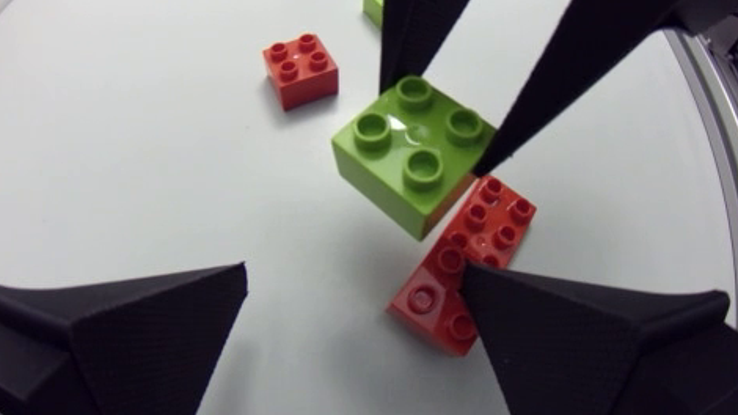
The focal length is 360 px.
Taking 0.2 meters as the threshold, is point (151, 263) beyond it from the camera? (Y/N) N
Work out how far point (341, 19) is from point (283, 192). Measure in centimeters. 12.7
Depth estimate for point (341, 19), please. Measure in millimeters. 208
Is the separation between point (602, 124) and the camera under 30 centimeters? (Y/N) Y
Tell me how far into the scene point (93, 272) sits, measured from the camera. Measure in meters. 0.132
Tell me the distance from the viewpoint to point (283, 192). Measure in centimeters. 15.7
